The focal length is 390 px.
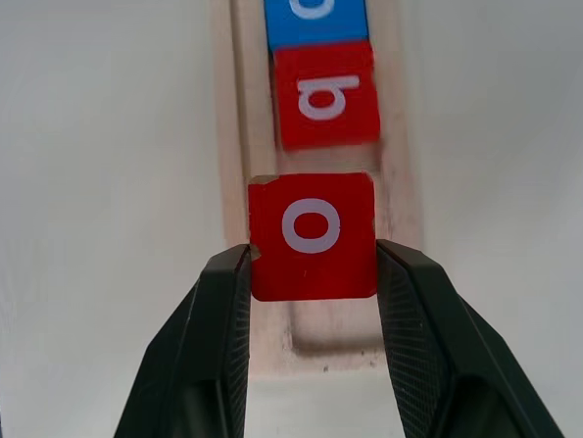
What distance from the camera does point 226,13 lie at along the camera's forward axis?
139 mm

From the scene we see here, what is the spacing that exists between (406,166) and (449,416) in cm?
8.6

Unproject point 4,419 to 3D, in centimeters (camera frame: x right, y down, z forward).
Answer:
(-10.4, 7.3, 13.9)

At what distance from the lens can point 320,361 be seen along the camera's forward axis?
4.95 inches

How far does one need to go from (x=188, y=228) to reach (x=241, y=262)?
5.7 centimetres

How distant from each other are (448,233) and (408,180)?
0.022m

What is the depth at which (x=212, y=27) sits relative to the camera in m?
0.139

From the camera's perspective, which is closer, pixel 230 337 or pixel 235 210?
pixel 230 337

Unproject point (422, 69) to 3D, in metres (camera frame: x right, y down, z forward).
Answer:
(0.044, -0.051, 0.130)

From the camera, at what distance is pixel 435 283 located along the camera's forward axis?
7.2cm

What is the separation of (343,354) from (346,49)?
10.0 cm

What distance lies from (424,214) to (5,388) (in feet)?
0.531

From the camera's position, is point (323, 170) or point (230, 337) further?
point (323, 170)

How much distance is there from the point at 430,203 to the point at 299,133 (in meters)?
0.049

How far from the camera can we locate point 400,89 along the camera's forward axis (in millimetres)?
130

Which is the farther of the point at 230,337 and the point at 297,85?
the point at 297,85

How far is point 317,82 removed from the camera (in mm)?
128

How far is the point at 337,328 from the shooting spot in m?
0.127

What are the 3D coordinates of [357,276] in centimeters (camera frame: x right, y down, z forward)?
(1.6, 1.4, 9.7)

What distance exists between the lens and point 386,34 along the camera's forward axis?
131 millimetres

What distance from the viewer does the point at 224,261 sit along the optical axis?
88 millimetres
